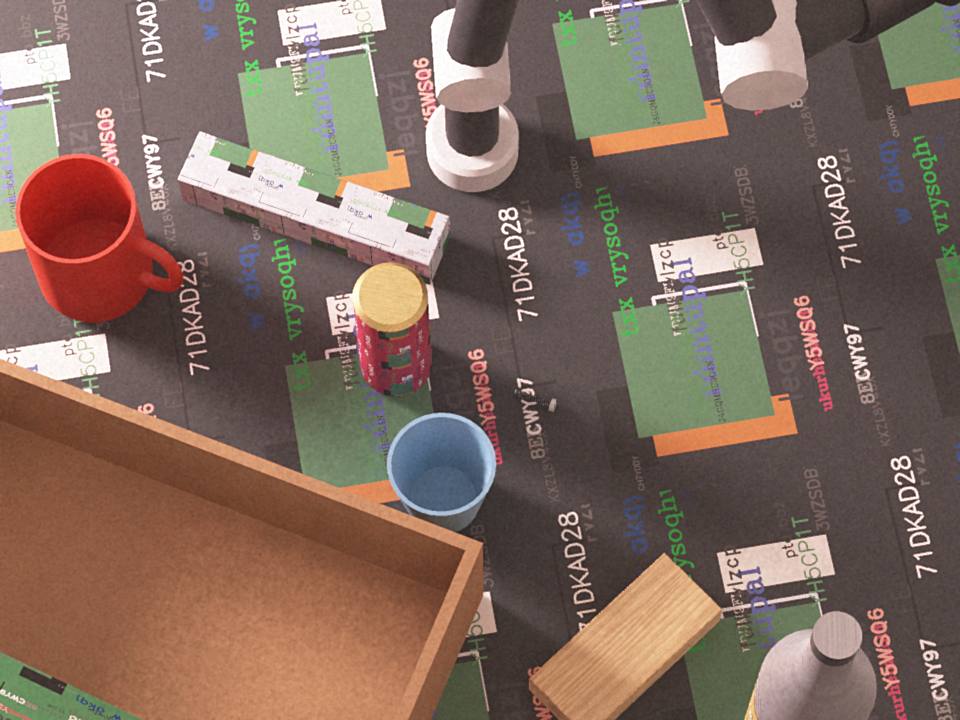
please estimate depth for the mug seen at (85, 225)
Around 7.1 ft
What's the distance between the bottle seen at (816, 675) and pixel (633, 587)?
Around 0.9 ft
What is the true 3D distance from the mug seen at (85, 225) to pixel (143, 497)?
Around 0.7 ft
